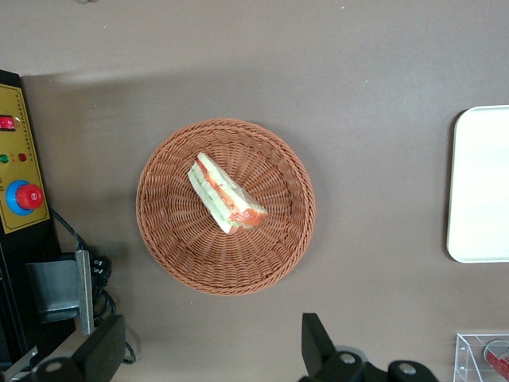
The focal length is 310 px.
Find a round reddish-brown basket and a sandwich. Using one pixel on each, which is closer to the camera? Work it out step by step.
Round reddish-brown basket: pixel (159, 231), depth ≈ 52.8 cm
Sandwich: pixel (224, 194), depth ≈ 45.3 cm
Compare the depths: 45.3 < 52.8
Closer to the camera: sandwich
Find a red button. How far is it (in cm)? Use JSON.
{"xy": [25, 196], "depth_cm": 50.0}
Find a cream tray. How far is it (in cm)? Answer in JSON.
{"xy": [480, 182], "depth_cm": 51.6}
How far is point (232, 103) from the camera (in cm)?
52.0
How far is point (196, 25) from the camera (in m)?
0.503
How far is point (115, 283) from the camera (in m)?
0.590
